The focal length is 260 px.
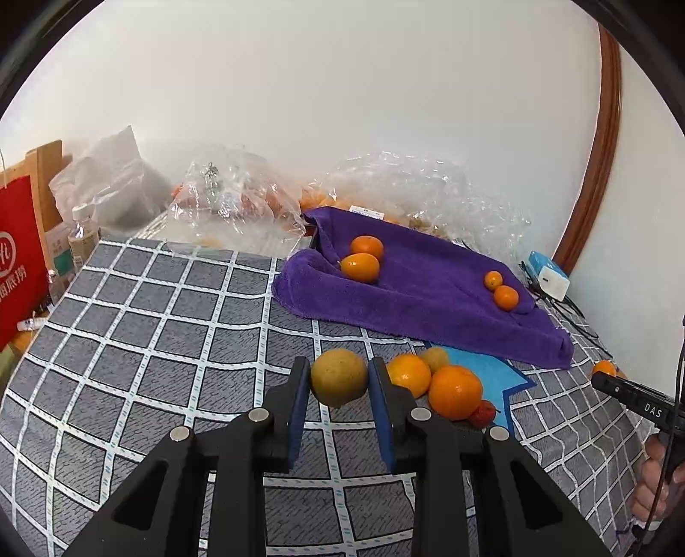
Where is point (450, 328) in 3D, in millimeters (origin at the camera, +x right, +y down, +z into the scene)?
(103, 28, 225)

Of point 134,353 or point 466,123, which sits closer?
point 134,353

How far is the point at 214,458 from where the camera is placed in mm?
61

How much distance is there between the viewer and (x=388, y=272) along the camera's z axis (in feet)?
1.042

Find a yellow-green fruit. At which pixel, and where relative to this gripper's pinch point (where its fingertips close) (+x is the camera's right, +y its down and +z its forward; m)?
(338, 377), offset (0.000, -0.002, -0.026)

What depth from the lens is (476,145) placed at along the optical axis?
437mm

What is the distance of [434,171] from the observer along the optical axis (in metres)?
0.376

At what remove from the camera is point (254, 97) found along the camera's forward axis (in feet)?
1.208

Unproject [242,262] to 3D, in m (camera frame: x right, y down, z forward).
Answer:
(-0.096, -0.035, 0.253)

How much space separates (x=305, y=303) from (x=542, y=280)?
546 millimetres

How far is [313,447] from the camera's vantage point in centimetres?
13.1

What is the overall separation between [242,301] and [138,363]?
0.343 feet

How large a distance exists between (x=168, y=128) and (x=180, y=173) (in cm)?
10.9

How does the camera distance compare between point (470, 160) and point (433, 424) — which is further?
point (470, 160)

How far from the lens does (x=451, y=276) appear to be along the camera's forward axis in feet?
1.180

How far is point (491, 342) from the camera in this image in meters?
0.232

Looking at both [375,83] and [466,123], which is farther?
[466,123]

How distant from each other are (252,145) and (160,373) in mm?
446
